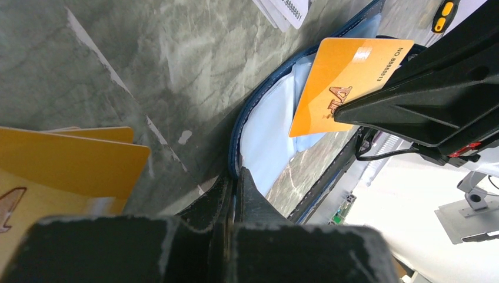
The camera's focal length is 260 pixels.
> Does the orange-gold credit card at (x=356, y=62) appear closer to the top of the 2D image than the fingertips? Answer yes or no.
yes
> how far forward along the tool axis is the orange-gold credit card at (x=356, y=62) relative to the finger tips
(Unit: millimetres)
around 48 mm
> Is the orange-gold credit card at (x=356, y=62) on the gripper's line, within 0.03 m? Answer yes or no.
no
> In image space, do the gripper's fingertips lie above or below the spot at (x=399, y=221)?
above
